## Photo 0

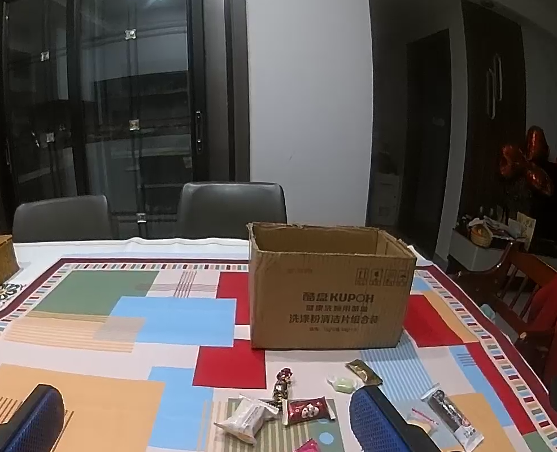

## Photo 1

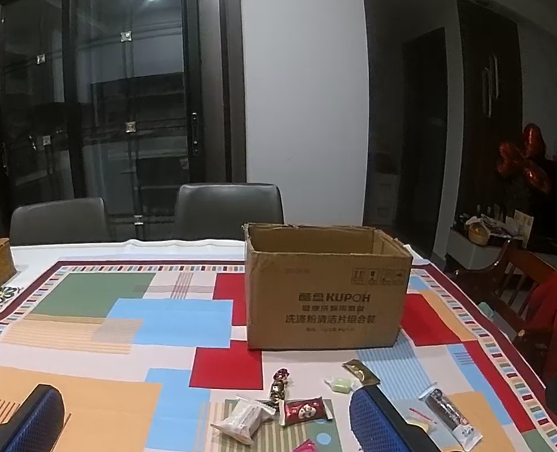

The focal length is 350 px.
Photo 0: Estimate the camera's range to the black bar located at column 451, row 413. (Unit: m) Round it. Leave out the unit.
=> 0.4
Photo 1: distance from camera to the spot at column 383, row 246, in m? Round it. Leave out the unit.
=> 0.6
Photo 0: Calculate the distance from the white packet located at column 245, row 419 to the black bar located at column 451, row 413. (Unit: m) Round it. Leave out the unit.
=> 0.3
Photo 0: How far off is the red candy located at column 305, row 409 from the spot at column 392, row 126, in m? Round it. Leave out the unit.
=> 3.9
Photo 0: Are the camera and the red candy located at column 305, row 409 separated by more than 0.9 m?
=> No.
